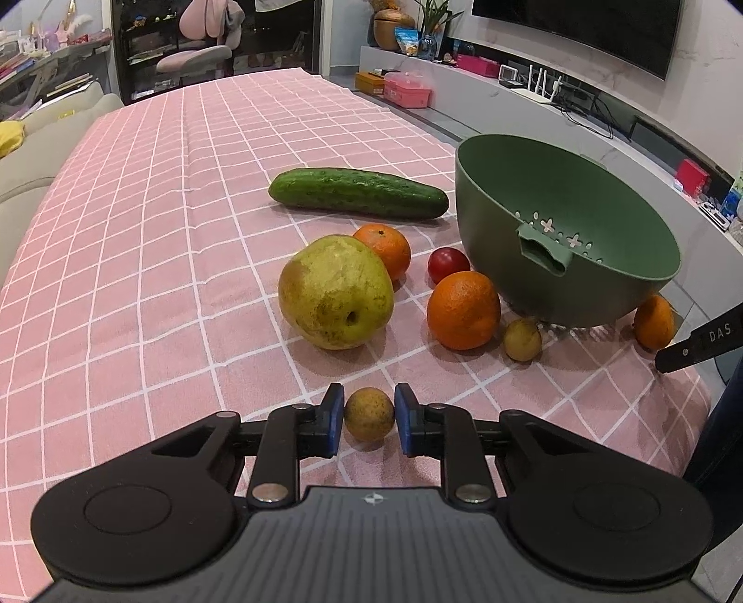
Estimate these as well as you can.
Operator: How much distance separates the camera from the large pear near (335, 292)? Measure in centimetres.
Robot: 16.5
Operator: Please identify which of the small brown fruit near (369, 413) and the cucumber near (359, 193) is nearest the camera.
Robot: small brown fruit
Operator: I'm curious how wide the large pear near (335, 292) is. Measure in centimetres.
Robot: 5.9
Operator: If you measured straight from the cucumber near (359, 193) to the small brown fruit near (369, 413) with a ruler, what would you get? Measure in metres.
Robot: 0.202
